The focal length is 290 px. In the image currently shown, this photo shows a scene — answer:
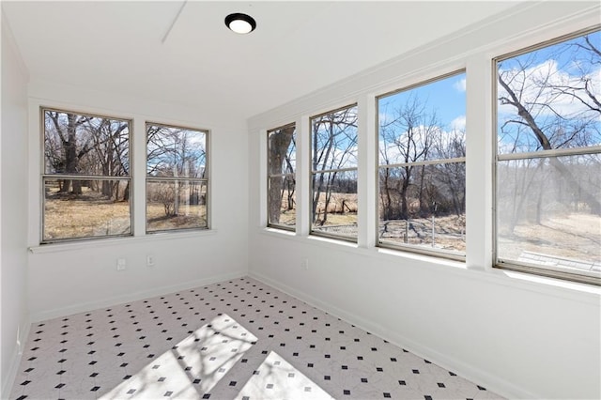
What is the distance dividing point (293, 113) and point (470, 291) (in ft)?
9.47

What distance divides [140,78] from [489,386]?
4.21m

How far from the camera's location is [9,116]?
2240 mm

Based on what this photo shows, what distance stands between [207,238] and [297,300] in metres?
1.69

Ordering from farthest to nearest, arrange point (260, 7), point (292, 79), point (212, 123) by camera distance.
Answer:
point (212, 123)
point (292, 79)
point (260, 7)

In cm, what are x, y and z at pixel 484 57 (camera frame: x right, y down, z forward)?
(136, -105, 217)

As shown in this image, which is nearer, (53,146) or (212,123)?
(53,146)

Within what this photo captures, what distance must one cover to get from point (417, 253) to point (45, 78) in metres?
4.26

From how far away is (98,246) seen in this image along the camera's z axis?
358 centimetres

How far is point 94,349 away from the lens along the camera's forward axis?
2.62m

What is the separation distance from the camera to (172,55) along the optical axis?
265cm

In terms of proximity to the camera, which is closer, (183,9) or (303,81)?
(183,9)

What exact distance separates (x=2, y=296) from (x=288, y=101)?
334 centimetres

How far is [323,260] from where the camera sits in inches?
139

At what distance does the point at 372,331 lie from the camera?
2928mm

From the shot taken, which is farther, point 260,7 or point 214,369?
point 214,369

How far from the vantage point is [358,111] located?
3.12 metres

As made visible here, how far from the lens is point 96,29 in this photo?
2.23 meters

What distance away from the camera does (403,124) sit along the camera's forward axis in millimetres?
2871

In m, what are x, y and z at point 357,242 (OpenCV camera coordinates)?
(0.62, 0.47, 3.21)

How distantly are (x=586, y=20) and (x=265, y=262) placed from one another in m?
4.10

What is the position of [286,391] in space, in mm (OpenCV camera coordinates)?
(-97, 1367, 2096)

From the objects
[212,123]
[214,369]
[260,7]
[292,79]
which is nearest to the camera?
[260,7]
